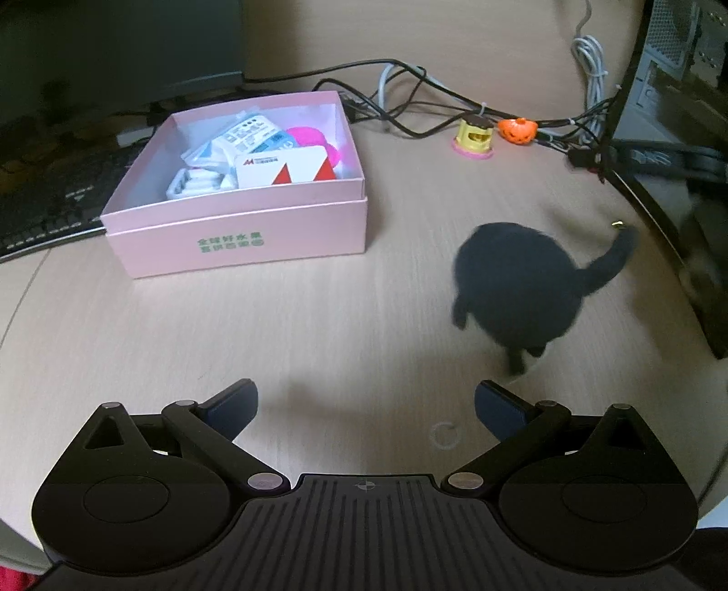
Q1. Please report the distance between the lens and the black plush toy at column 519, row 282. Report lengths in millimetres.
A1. Roughly 246 mm

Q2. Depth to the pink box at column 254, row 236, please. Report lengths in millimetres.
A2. Roughly 223 mm

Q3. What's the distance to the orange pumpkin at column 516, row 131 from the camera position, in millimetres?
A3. Roughly 387 mm

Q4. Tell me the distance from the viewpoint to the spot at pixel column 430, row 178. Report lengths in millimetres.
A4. Roughly 327 mm

